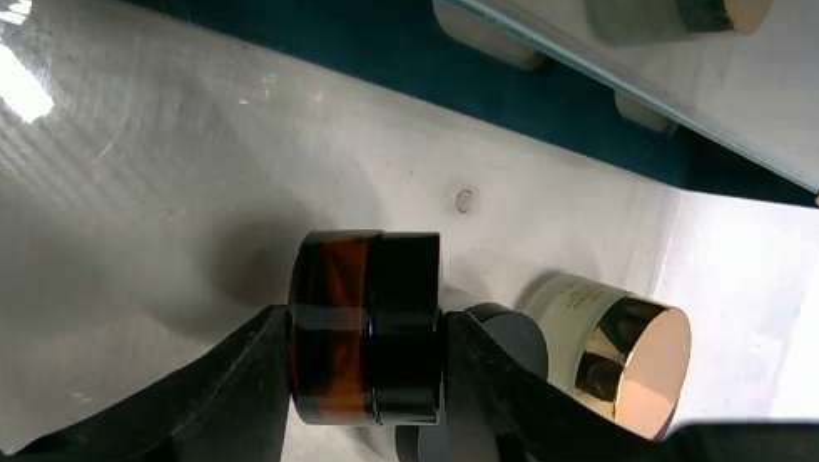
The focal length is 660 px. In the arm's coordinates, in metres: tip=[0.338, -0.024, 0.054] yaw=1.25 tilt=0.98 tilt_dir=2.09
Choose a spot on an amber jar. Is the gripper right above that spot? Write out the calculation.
Amber jar: pixel (363, 325)
Where the gripper would land: (368, 322)
Offset right in the image ≈ -0.011 m
Offset up in the image ≈ 0.005 m
Image right, in the arm's axes = (cos(yaw), sin(yaw)) = (cos(1.25), sin(1.25)) = (0.315, 0.949)
Image up, in the arm's axes = (-sin(yaw), cos(yaw)) = (-0.949, 0.315)
Move = offset right × image right + offset up × image up = -0.011 × (0.315, 0.949) + 0.005 × (-0.949, 0.315) = (-0.008, -0.009) m
Target = tip + move = (0.338, -0.024) + (-0.008, -0.009) = (0.330, -0.033) m
Length of the move = √((-0.008)² + (-0.009)²) = 0.012 m
Lined up (within 0.02 m)? 0.012 < 0.02, so yes
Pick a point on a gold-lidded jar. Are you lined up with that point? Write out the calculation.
Gold-lidded jar: pixel (625, 359)
Where the gripper would land: (368, 322)
Offset right in the image ≈ 0.105 m
Offset up in the image ≈ -0.035 m
Image right, in the arm's axes = (cos(yaw), sin(yaw)) = (cos(1.25), sin(1.25)) = (0.315, 0.949)
Image up, in the arm's axes = (-sin(yaw), cos(yaw)) = (-0.949, 0.315)
Move = offset right × image right + offset up × image up = 0.105 × (0.315, 0.949) + (-0.035) × (-0.949, 0.315) = (0.066, 0.089) m
Target = tip + move = (0.338, -0.024) + (0.066, 0.089) = (0.404, 0.065) m
Length of the move = √(0.066² + 0.089²) = 0.111 m
Lined up (within 0.02 m)? 0.111 ≥ 0.02, so no
